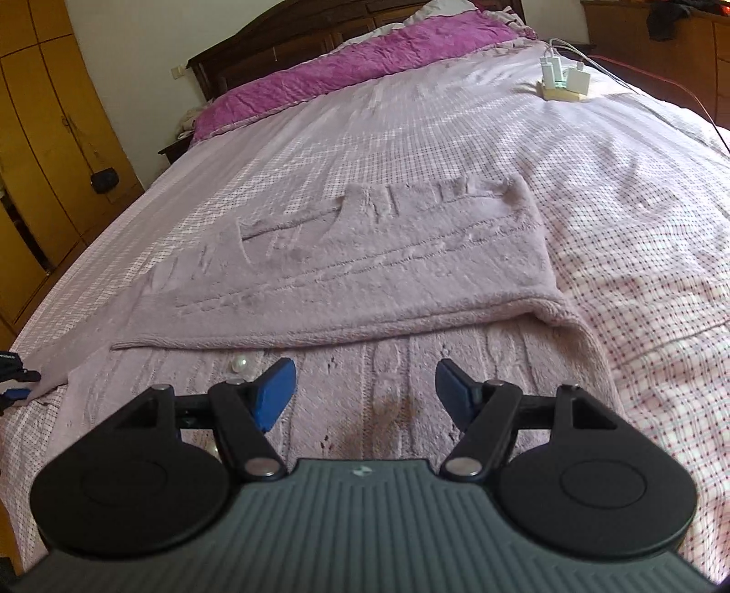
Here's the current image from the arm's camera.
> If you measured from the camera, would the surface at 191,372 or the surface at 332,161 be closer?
Between the surface at 191,372 and the surface at 332,161, the lens is nearest to the surface at 191,372.
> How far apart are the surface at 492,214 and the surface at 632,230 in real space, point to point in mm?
The surface at 492,214 and the surface at 632,230 sit about 127 mm from each other.
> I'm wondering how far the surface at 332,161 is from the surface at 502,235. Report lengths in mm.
From the surface at 502,235 to the surface at 332,161 it is 355 mm.
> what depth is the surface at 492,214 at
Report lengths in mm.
Relative to the camera, the surface at 492,214 sits at a depth of 277 mm.
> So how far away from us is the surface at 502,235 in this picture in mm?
Relative to the camera, the surface at 502,235 sits at a depth of 252 mm.
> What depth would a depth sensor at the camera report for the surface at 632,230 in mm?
The image puts the surface at 632,230 at a depth of 215 mm.
